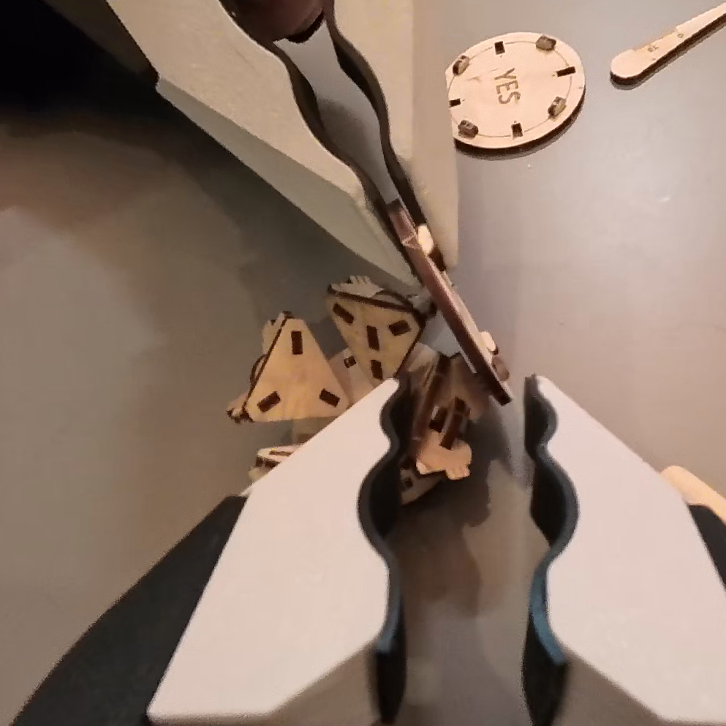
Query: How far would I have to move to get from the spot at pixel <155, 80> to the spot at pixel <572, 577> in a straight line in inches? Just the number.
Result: 5
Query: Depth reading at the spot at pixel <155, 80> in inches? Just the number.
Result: 5
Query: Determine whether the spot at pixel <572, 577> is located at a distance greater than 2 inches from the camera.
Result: Yes.
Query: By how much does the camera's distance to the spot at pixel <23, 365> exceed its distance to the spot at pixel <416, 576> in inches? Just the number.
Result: 3
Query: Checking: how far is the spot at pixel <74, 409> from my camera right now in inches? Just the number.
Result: 9
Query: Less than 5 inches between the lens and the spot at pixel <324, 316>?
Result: No.
